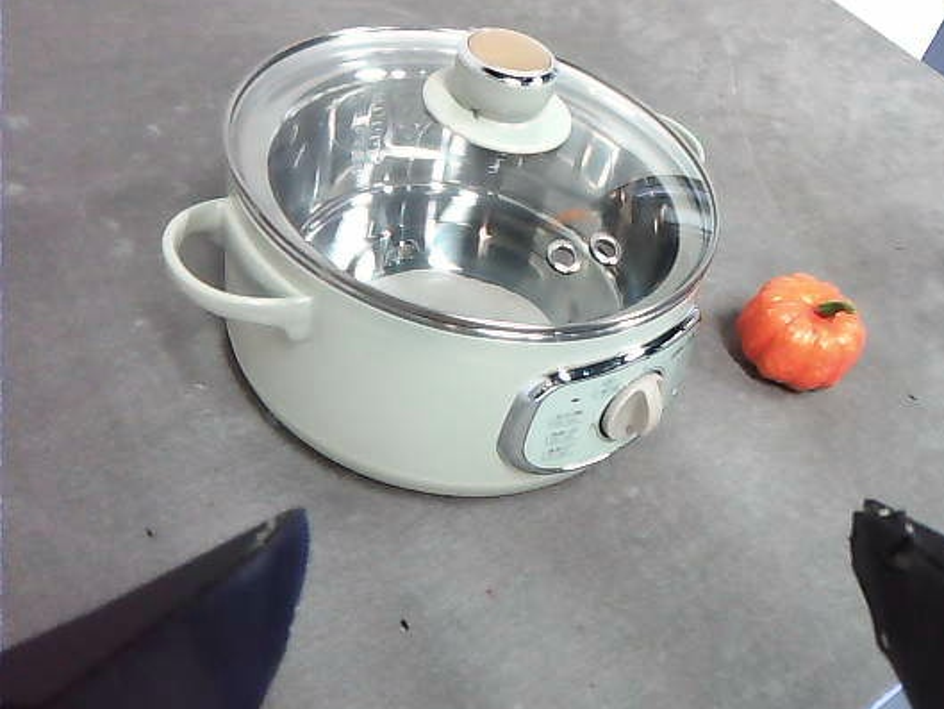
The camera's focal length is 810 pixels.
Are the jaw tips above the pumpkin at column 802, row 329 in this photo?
No.
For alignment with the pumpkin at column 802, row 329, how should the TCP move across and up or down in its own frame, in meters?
0.140 m right, then 0.088 m down.
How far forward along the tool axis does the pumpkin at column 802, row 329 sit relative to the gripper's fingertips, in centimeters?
38.0 cm.
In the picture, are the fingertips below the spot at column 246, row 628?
No.
